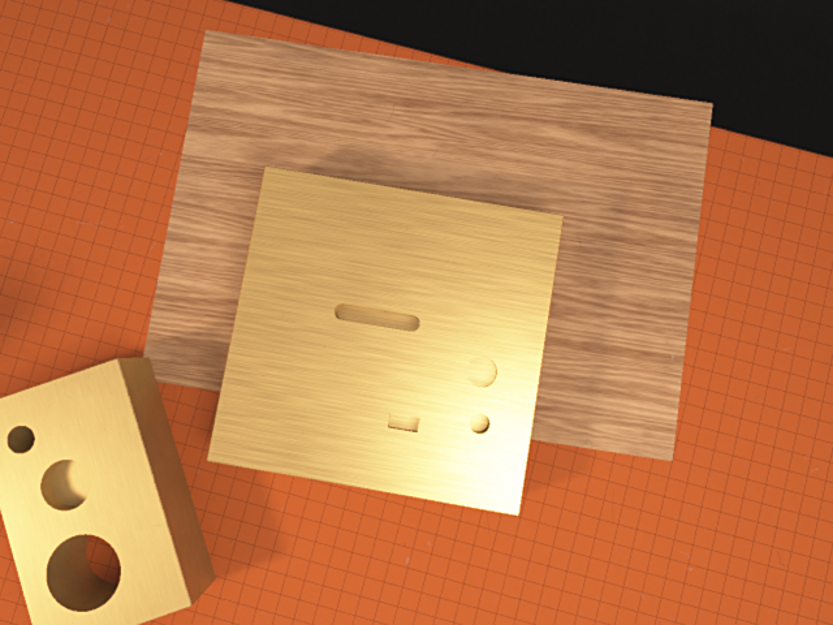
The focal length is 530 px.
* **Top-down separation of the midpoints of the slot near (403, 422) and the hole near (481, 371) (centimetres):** 5.6
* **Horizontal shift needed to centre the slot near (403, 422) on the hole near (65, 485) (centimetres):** 20.3
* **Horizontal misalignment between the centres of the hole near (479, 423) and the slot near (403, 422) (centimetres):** 4.6
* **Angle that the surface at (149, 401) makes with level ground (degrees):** 90
